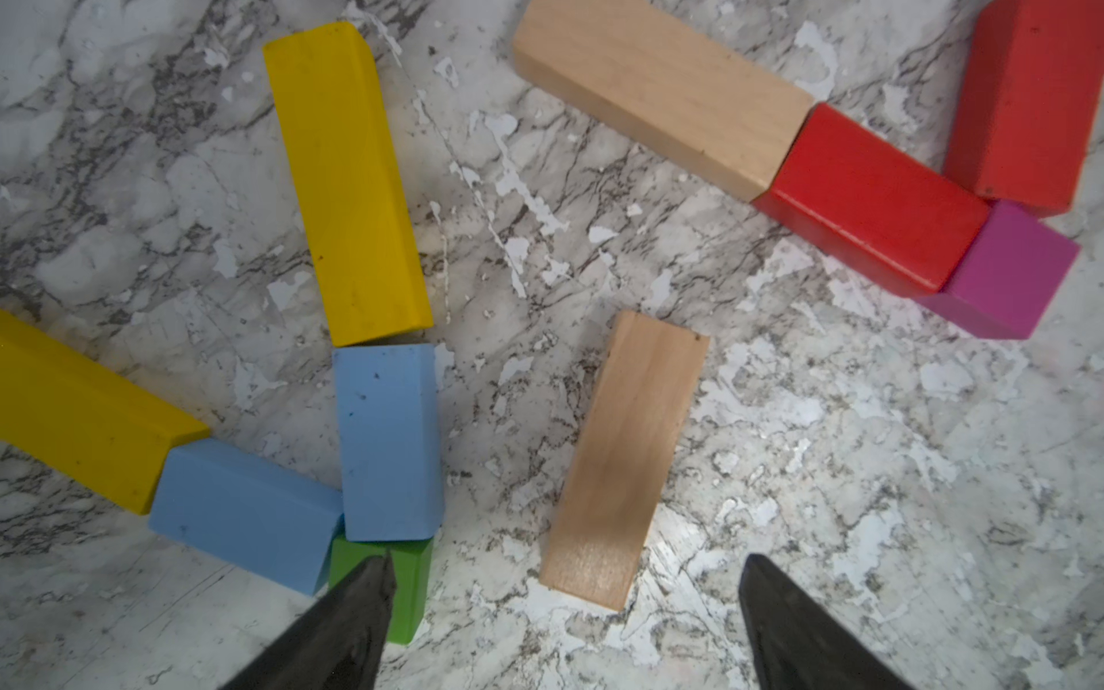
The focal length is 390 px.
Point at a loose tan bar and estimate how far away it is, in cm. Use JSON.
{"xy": [623, 460], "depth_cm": 12.5}
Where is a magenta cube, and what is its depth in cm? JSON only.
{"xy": [1015, 268], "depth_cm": 11.8}
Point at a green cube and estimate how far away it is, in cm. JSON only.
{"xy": [413, 585], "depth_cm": 12.6}
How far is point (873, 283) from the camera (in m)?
0.13
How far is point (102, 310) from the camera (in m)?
0.14
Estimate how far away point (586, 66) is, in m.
0.12
